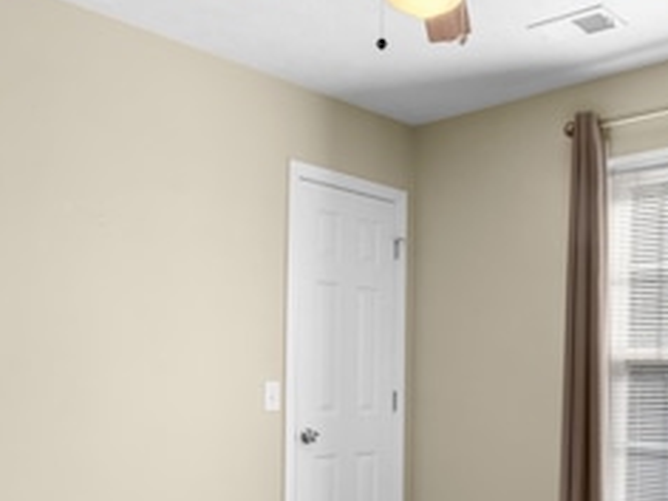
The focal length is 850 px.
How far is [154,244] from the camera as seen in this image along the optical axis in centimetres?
350

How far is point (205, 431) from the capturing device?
3556 mm

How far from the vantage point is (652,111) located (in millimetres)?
3564

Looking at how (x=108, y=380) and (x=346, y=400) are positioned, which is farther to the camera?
(x=346, y=400)

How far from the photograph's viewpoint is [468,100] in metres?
4.20

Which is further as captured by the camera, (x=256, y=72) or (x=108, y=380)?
(x=256, y=72)

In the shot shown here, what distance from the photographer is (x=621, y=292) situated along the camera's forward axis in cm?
358

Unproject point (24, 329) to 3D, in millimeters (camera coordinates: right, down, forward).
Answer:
(-1059, 295, 3108)

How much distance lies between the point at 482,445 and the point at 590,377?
737 mm

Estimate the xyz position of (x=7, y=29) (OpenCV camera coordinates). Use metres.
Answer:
(-1.08, -0.71, 3.22)

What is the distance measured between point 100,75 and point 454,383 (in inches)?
81.4

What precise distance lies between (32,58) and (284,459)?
1.86 metres

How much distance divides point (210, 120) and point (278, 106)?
1.27ft

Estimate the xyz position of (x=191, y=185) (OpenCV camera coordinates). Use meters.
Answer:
(-0.56, -0.24, 3.66)

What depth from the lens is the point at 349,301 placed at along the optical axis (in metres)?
4.20

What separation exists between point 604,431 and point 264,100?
6.76 ft

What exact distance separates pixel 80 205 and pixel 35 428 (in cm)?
83

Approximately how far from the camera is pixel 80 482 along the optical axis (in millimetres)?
3160

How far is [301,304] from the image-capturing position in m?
3.97

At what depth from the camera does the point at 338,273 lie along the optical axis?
13.7 ft
